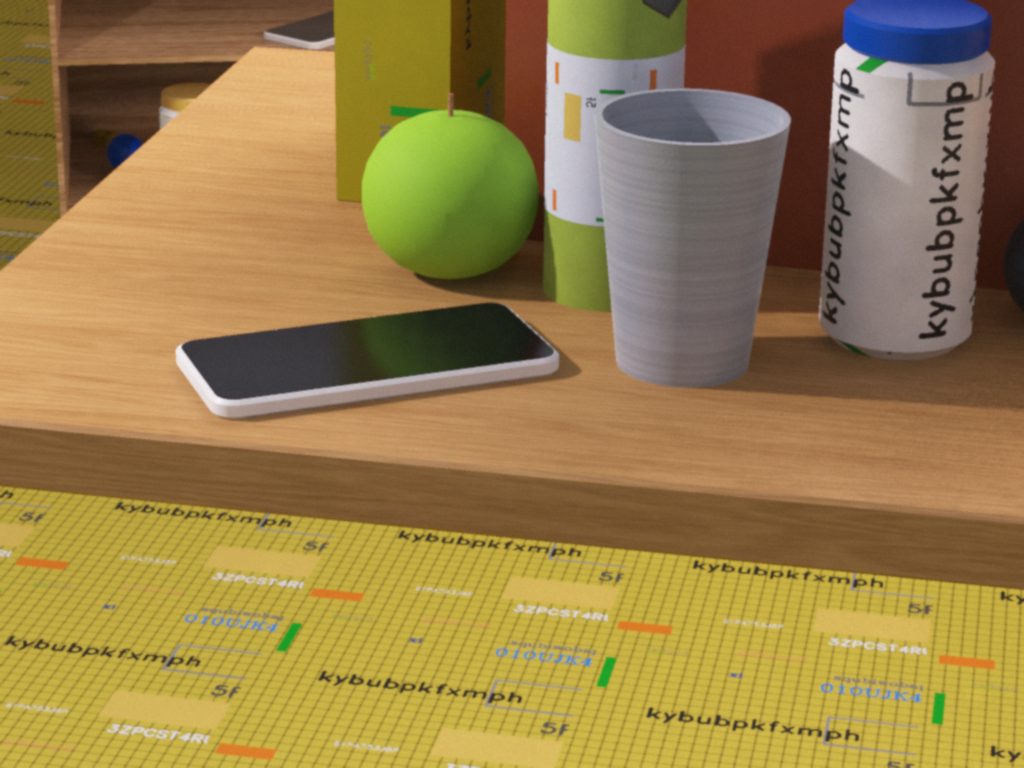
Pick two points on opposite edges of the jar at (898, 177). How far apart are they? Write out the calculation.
Real size ≈ 6.4 cm
Opposite edges: (828, 173), (983, 183)
Apparent size = √((983 - 828)² + (183 - 173)²) = 155 px
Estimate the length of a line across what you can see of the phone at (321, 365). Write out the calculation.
Real size ≈ 15.0 cm
Opposite edges: (190, 382), (541, 337)
Apparent size = √((541 - 190)² + (382 - 337)²) = 354 px
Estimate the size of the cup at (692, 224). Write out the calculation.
Real size ≈ 12.6 cm
Opposite edges: (692, 89), (692, 386)
Apparent size = 386 - 89 = 297 px
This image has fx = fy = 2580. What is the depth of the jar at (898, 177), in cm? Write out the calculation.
Depth = focal length · real size / apparent size = 2580 · 6.4 / 155 = 106.5 cm
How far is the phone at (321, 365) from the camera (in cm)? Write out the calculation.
Depth = focal length · real size / apparent size = 2580 · 15.0 / 354 = 109.3 cm
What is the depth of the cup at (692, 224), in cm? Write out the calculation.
Depth = focal length · real size / apparent size = 2580 · 12.6 / 297 = 109.5 cm
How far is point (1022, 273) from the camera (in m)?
1.109
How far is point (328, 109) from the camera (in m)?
1.427
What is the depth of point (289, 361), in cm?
106.4
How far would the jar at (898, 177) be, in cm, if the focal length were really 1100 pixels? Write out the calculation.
Depth = focal length · real size / apparent size = 1100 · 6.4 / 155 = 45.4 cm
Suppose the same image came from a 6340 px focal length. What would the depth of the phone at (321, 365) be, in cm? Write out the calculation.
Depth = focal length · real size / apparent size = 6340 · 15.0 / 354 = 268.6 cm
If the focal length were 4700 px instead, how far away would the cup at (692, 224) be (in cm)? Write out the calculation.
Depth = focal length · real size / apparent size = 4700 · 12.6 / 297 = 199.4 cm
